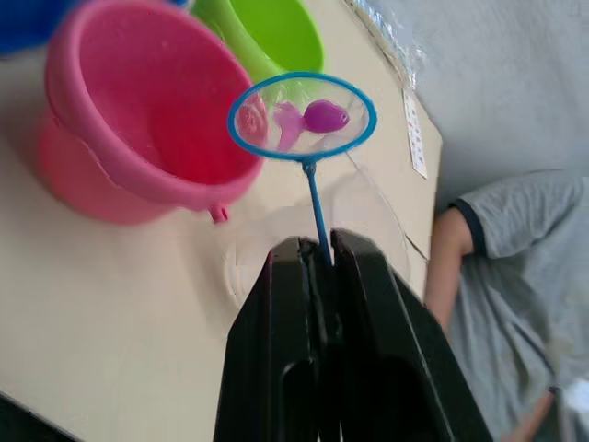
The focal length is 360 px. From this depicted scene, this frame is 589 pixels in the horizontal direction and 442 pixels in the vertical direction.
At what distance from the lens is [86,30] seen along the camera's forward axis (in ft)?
0.525

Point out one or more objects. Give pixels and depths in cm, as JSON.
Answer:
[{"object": "magenta toy fish", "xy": [324, 116], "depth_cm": 18.7}]

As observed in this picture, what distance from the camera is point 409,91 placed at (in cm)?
75.8

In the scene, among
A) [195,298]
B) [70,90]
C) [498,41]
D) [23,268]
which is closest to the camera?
[70,90]

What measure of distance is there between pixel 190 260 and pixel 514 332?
828 mm

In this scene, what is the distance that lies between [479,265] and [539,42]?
1.509 ft

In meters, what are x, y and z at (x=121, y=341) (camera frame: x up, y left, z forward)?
(-0.076, 0.108, 0.220)

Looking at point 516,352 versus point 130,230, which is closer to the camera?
point 130,230

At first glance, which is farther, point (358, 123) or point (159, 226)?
point (159, 226)

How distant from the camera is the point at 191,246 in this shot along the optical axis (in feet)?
0.904

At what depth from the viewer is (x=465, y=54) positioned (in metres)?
0.716

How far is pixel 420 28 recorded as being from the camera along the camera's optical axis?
0.701 m

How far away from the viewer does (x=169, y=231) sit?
0.266 m

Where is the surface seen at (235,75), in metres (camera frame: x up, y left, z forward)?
(0.089, 0.038, 0.224)

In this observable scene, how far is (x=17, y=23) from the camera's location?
207 mm

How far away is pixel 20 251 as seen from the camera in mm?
199

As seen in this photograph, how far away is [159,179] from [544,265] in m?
0.898

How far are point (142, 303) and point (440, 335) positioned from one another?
0.716 feet
